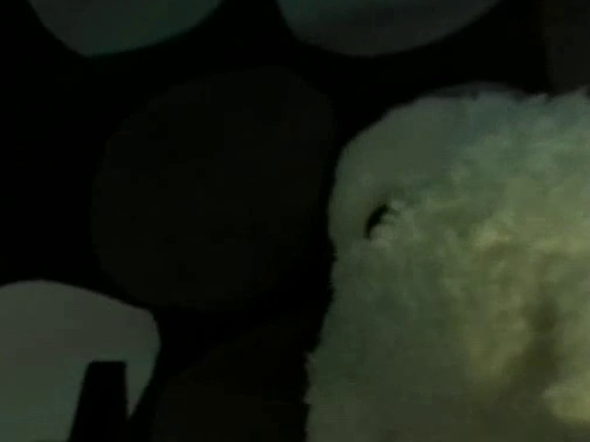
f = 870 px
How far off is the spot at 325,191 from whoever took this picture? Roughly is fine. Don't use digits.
Nineteen centimetres
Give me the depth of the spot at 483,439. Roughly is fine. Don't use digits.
Sixteen centimetres
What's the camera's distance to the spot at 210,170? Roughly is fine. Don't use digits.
Eighteen centimetres
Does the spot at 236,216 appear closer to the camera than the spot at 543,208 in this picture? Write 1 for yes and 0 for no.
0
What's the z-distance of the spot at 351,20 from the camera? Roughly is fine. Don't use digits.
Eighteen centimetres
